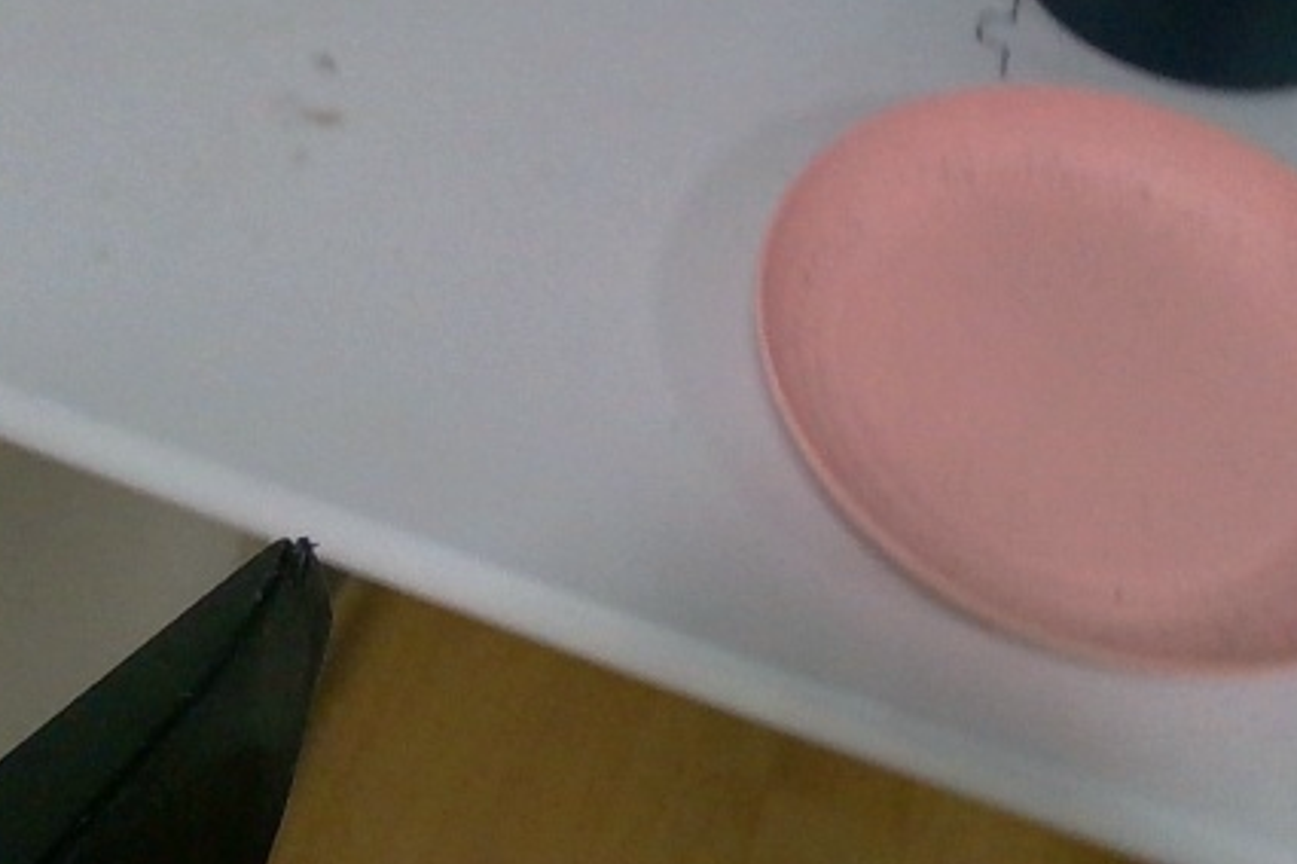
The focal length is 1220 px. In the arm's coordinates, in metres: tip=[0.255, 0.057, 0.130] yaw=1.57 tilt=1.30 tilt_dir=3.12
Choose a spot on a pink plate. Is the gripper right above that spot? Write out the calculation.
Pink plate: at (1115, 364)
Going straight down, the gripper lands: below the image
Error right in the image ≈ 0.160 m
Error up in the image ≈ 0.214 m
Image right, in the arm's axes = (cos(yaw), sin(yaw)) = (cos(1.57), sin(1.57)) = (0.001, 1.000)
Image up, in the arm's axes = (-sin(yaw), cos(yaw)) = (-1.000, 0.001)
Move = error right × image right + error up × image up = 0.160 × (0.001, 1.000) + 0.214 × (-1.000, 0.001) = (-0.214, 0.160) m
Goal = tip + move = (0.255, 0.057) + (-0.214, 0.160) = (0.041, 0.217) m
Distance to move = √((-0.214)² + 0.160²) = 0.267 m
Lined up (within 0.02 m)? 0.267 ≥ 0.02, so no
